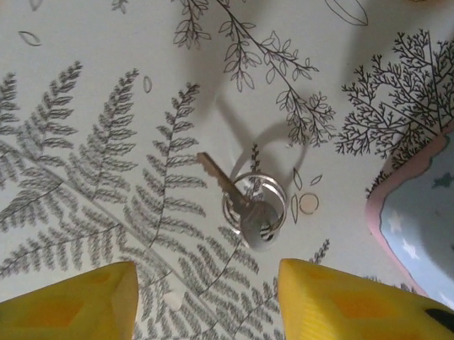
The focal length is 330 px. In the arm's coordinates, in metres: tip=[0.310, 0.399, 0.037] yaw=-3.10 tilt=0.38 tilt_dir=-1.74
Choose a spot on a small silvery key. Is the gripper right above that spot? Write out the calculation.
Small silvery key: at (253, 218)
Where the gripper would land: (202, 249)
Error right in the picture: about 0.018 m
Error up in the picture: about 0.010 m
Picture right, in the arm's axes = (cos(yaw), sin(yaw)) = (cos(-3.10), sin(-3.10)) = (-0.999, -0.042)
Picture up, in the arm's axes = (-sin(yaw), cos(yaw)) = (0.042, -0.999)
Move = error right * picture right + error up * picture up = 0.018 * (-0.999, -0.042) + 0.010 * (0.042, -0.999) = (-0.018, -0.011) m
Target = tip + move = (0.310, 0.399) + (-0.018, -0.011) = (0.292, 0.388) m
Length of the move = sqrt((-0.018)^2 + (-0.011)^2) = 0.021 m
Lined up (within 0.02 m)? 0.021 >= 0.02, so no
